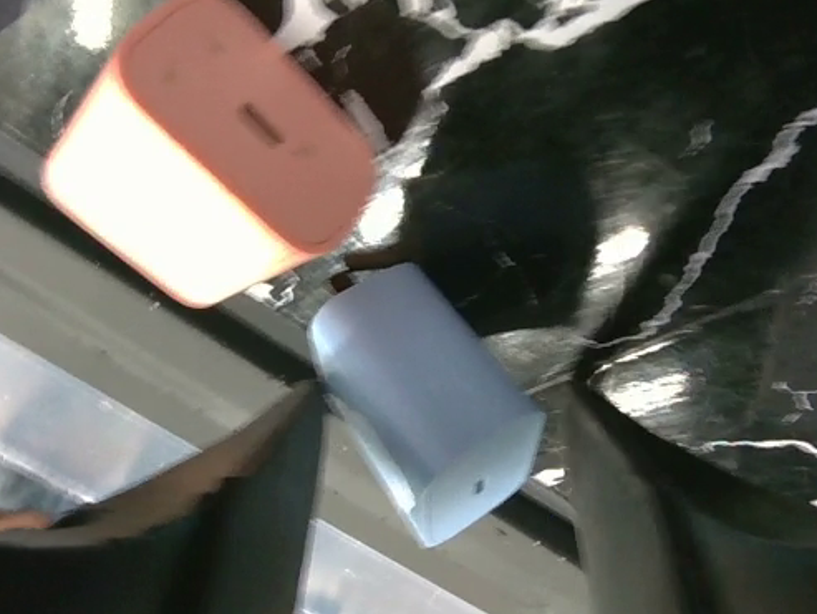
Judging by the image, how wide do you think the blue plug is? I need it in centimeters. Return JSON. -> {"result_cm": 3.5}
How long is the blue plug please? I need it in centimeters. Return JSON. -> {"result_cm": 5.9}
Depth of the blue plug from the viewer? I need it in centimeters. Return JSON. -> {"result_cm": 12.6}
